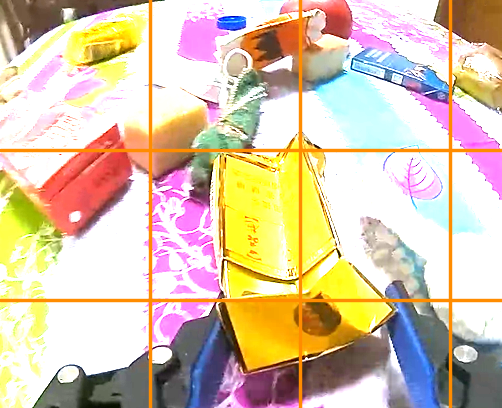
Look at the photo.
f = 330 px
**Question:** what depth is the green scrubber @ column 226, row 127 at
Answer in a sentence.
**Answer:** The image puts the green scrubber @ column 226, row 127 at a depth of 6.9in.

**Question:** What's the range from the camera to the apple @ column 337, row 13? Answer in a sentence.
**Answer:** The apple @ column 337, row 13 appears at a camera distance of 10.9in.

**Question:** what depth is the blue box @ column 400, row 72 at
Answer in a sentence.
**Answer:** The distance from the camera to the blue box @ column 400, row 72 is 10.3in.

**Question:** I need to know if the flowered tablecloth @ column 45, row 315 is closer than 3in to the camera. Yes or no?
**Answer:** no

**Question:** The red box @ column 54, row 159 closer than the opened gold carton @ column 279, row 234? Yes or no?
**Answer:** no

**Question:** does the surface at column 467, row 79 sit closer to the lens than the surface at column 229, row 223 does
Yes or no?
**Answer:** no

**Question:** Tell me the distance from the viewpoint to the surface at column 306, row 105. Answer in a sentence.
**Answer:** The distance from the camera to the surface at column 306, row 105 comes out to 9.2in.

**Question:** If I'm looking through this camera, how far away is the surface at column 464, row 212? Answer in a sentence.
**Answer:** In camera coordinates, the surface at column 464, row 212 has a depth of 6.2in.

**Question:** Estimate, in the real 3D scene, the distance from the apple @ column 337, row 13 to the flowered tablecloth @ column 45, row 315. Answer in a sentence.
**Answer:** The flowered tablecloth @ column 45, row 315 lies at a distance from the apple @ column 337, row 13 of about 13.1in.

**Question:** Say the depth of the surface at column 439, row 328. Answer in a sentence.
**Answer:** Along the camera's viewing axis, the surface at column 439, row 328 is 3.0in out.

